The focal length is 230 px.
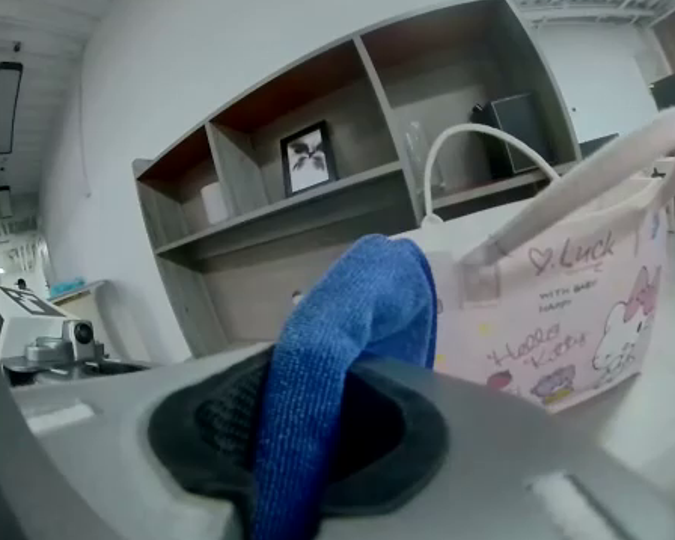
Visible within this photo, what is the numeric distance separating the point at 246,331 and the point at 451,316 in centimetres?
60.8

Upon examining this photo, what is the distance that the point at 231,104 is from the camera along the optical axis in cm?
31.4

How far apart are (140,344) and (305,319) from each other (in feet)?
5.205

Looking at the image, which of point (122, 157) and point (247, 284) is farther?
point (122, 157)

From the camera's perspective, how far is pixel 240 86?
455 mm

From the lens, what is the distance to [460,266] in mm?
173

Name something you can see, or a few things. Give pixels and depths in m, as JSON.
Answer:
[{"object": "cloth", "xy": [350, 316], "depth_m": 0.083}]

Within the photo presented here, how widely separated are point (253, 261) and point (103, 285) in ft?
4.624

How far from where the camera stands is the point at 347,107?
1.267 ft

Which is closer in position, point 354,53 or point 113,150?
point 354,53

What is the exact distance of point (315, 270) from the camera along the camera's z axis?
0.530 metres

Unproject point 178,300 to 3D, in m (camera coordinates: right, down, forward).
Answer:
(-0.431, 0.098, 0.539)

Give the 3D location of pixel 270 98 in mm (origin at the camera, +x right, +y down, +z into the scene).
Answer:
(-120, -320, 340)

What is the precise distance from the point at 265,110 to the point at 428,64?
34.1 cm

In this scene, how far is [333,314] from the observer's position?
0.270 feet

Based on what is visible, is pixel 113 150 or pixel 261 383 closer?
pixel 261 383

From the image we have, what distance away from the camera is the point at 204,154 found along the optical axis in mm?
471

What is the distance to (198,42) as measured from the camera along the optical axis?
431 mm
